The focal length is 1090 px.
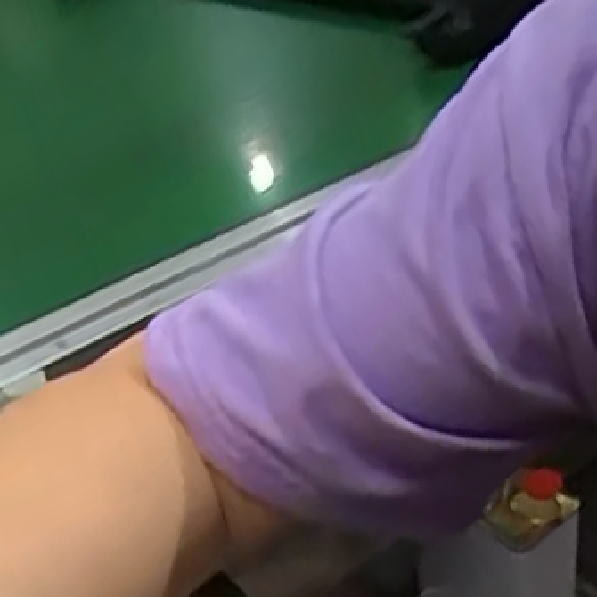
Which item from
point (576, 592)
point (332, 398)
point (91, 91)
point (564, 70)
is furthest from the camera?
point (576, 592)

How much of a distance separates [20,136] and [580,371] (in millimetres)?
682

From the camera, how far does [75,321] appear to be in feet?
1.726

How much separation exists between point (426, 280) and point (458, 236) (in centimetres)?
1.5

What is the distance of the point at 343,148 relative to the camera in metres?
1.279

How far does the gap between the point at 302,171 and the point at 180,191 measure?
0.175m

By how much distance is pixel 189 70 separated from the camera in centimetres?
104.2

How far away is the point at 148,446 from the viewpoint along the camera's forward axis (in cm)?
29.9

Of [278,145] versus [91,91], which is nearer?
[91,91]

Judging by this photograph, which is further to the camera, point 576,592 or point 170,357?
point 576,592

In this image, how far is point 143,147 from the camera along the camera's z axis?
1049 mm

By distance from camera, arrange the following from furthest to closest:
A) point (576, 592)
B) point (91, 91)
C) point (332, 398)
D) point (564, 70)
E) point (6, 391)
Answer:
point (576, 592), point (91, 91), point (6, 391), point (332, 398), point (564, 70)

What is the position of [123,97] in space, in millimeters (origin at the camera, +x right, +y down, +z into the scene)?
(-155, -178, 990)

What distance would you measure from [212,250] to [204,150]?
1.890 feet

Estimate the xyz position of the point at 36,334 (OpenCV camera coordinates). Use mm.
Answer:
(-126, 17, 528)

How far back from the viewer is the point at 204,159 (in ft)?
3.748

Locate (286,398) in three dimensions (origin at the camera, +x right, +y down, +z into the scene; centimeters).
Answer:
(-0.4, 2.8, 30.5)

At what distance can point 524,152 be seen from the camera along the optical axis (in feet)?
0.896

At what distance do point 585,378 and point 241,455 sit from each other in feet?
0.336

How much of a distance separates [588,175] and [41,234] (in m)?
0.754

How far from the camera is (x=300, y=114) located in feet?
3.948

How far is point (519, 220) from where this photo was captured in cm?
27.5

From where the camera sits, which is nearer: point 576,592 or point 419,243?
point 419,243
